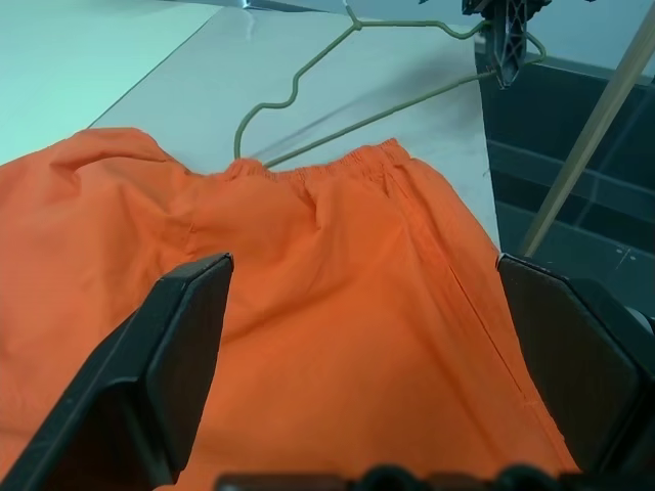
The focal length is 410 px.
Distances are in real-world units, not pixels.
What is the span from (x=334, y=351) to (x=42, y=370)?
15.7cm

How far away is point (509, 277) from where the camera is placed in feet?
0.336

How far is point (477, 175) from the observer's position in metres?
0.345

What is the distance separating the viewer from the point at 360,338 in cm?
22.7

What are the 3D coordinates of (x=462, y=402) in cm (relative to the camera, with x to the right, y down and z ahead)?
(6.9, 7.9, 20.4)

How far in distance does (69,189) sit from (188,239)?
4.13 inches

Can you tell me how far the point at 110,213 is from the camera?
0.264m

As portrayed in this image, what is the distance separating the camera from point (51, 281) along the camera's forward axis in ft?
0.793

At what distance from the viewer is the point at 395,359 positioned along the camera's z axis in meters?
0.219

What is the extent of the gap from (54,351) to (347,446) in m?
0.166

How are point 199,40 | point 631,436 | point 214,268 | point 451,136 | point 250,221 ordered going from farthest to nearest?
point 199,40 > point 451,136 > point 250,221 > point 214,268 > point 631,436

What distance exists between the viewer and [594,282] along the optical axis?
0.079m

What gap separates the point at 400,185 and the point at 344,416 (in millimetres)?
160

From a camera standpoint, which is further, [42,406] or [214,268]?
[42,406]

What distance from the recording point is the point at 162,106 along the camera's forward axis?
0.435 metres

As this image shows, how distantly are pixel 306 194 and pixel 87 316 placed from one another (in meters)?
0.155

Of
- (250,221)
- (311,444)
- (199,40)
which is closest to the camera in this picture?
(311,444)

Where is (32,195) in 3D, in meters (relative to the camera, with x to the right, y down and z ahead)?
(-0.215, -0.038, 0.292)

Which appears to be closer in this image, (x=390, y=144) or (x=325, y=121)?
(x=390, y=144)

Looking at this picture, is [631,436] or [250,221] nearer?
[631,436]

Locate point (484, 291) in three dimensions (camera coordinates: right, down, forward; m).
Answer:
(0.093, 0.026, 0.235)

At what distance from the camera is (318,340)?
0.748ft

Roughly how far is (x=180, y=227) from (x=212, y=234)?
2.2 centimetres
